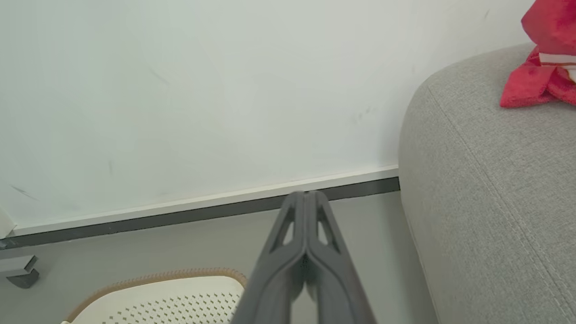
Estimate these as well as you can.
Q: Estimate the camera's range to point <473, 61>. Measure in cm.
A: 41.2 centimeters or so.
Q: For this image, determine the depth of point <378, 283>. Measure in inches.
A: Approximately 22.3 inches.
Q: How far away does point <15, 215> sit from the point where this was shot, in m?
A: Approximately 0.873 meters.
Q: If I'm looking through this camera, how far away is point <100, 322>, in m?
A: That's 0.514 meters.
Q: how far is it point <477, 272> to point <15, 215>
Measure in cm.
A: Roughly 106.1 centimeters.
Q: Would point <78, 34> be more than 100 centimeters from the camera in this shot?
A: No
